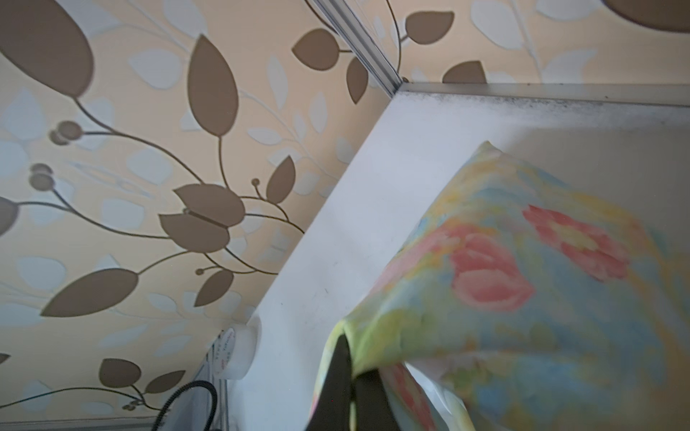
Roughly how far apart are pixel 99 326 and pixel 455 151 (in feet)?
2.502

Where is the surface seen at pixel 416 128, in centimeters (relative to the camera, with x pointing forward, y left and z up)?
(43.3, -11.6, 13.6)

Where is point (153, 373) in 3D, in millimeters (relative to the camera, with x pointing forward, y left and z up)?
(597, 490, -381)

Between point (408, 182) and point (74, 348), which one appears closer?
point (408, 182)

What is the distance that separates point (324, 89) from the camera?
538 millimetres

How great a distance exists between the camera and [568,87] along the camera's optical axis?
0.937 ft

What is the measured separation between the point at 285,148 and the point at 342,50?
0.237m

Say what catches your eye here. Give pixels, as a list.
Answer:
- cloth (523,279)

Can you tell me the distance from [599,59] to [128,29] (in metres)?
0.620

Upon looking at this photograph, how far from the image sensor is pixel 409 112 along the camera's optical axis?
46.7 cm

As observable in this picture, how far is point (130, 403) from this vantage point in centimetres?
59.5

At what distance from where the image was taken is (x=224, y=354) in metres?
0.498

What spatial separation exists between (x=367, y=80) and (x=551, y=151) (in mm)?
431

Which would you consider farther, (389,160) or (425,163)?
(389,160)

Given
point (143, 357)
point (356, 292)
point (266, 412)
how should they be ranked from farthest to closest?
point (143, 357) → point (266, 412) → point (356, 292)

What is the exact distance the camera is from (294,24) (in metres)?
0.470

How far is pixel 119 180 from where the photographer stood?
0.433 metres

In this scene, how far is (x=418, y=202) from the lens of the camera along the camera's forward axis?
1.180 feet
